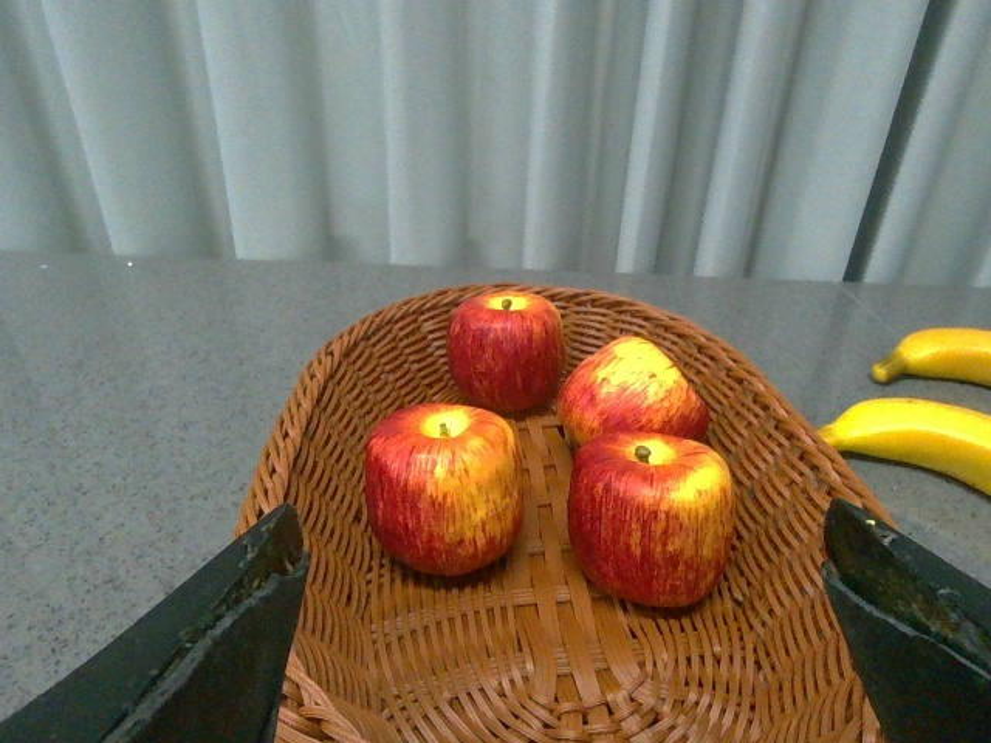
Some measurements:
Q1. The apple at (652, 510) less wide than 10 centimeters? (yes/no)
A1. Yes

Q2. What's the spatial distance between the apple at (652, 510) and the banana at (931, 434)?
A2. 23.6 centimeters

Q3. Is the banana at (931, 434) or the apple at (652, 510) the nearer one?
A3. The apple

